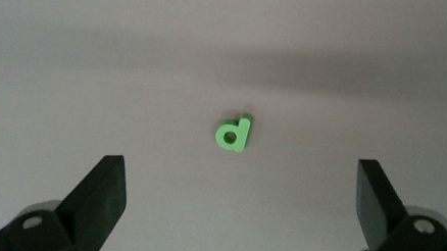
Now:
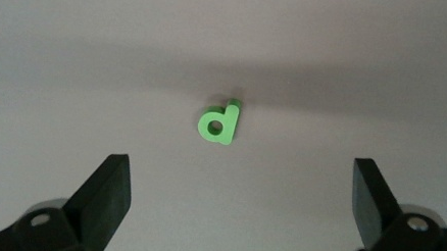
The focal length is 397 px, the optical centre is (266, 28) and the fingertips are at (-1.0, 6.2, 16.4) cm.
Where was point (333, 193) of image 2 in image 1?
[337, 194]
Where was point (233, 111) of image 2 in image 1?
[245, 123]
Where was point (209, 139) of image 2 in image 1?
[224, 147]
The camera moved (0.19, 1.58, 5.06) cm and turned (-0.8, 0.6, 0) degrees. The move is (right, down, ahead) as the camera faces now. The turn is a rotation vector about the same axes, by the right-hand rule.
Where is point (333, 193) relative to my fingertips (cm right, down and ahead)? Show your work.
In image 1: (337, 194)
Lens distortion: small
Without the rotation = (337, 194) rotated by (0.8, -0.6, 0) degrees = (332, 187)
Disparity in y = 187 − 193 = -6 px, too small to triangulate
Depth by eye ≈ 28.4 cm
Right of the camera = (x − centre x) × depth ÷ focal length = (333 − 266) × 28.4 ÷ 397 = 4.8 cm
Down from the camera = (y − centre y) × depth ÷ focal length = (193 − 28) × 28.4 ÷ 397 = 11.8 cm
From the fingertips = (right, down, depth) − fingertips = (4.8, 11.8, 28.4) − (-1.0, 6.2, 16.4) = (5.8, 5.6, 12.0) cm
Is that point where the fingertips would close? no
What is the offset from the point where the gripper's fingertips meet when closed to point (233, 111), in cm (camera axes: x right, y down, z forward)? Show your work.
In image 1: (245, 123)
Lens distortion: small
Without the rotation = (245, 123) rotated by (0.8, -0.6, 0) degrees = (241, 117)
Disparity in x = 241 − 233 = 8 px, too small to triangulate
Depth by eye ≈ 25.4 cm
Right of the camera = (x − centre x) × depth ÷ focal length = (233 − 266) × 25.4 ÷ 397 = -2.1 cm
Down from the camera = (y − centre y) × depth ÷ focal length = (111 − 28) × 25.4 ÷ 397 = 5.3 cm
From the fingertips = (right, down, depth) − fingertips = (-2.1, 5.3, 25.4) − (-1.0, 6.2, 16.4) = (-1.1, -0.9, 9.0) cm
Is that point where the fingertips would close? no
